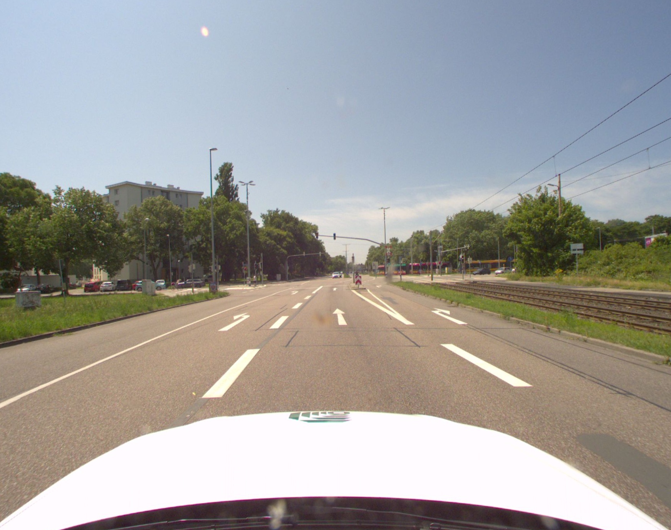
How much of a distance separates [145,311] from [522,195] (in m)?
43.8

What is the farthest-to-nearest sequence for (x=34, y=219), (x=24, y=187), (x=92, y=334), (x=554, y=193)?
(x=24, y=187)
(x=554, y=193)
(x=34, y=219)
(x=92, y=334)

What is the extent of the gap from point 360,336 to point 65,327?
10.3 m

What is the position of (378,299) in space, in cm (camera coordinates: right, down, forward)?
(232, 191, 2089)

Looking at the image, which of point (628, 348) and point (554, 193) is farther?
point (554, 193)

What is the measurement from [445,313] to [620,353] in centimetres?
693

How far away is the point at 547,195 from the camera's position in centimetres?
4386

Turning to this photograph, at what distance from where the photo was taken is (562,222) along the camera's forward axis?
40654mm

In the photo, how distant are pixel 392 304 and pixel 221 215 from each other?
2524 inches

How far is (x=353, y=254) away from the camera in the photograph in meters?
45.4

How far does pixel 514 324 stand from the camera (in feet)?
36.1

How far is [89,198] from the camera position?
127 feet

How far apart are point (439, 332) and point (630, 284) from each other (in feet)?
86.9

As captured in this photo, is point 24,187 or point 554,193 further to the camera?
point 24,187

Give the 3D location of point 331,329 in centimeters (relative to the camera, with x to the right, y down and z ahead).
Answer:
(-14, 174, 1017)

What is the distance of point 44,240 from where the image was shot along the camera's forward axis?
33.5 metres

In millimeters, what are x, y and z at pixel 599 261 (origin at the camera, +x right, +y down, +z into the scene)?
(24272, -313, 36101)

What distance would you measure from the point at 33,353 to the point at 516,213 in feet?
148

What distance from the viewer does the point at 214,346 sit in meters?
8.08

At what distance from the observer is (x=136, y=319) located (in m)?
15.2

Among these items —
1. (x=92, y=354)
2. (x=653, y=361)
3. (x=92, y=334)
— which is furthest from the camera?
(x=92, y=334)

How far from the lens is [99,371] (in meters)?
6.18

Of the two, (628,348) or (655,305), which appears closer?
(628,348)
